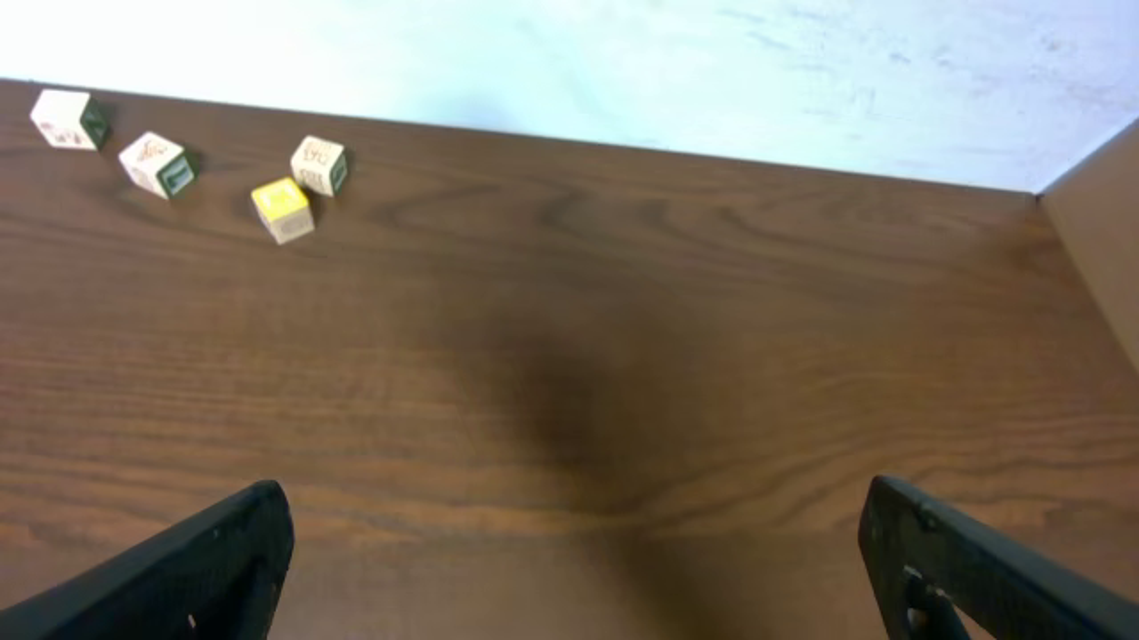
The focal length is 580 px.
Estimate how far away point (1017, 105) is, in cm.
52.9
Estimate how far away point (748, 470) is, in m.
0.414
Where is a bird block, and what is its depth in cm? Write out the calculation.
Pixel: (68, 118)
Opposite edges: (67, 148), (72, 91)
Size in pixels = sqrt((72 - 67)^2 + (148 - 91)^2) = 57 px
Real size: about 4.3 cm
Distance = focal length * real size / size in pixels = 580 * 4.3 / 57 = 43.8 cm
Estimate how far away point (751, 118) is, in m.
0.532
